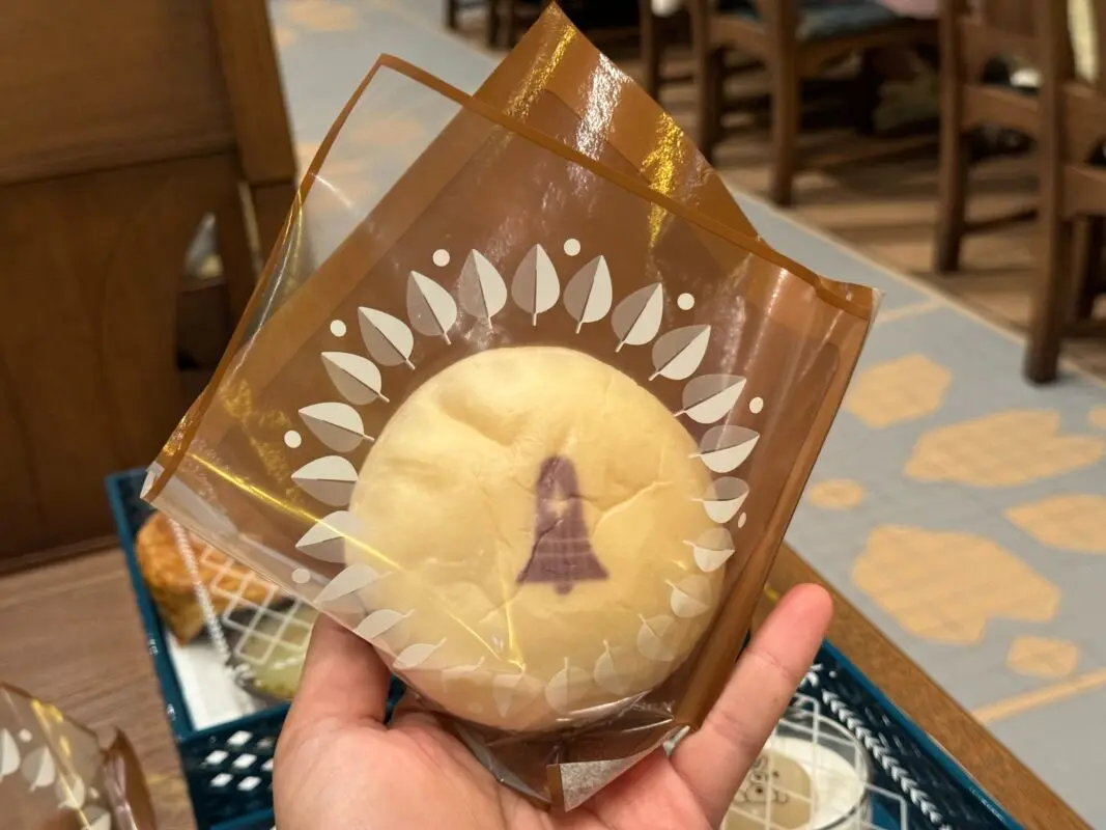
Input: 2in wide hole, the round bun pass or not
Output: No
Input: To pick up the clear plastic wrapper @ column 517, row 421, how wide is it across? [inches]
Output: 7.0
